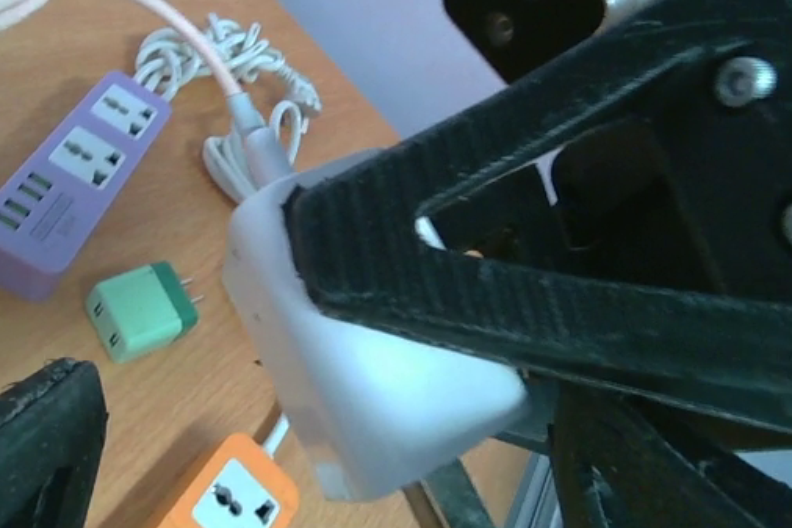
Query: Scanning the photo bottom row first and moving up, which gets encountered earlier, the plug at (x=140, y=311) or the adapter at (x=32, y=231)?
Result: the plug
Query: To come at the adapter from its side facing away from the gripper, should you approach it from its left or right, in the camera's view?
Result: left
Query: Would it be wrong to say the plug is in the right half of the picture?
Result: yes
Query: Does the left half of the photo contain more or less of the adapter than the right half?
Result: more
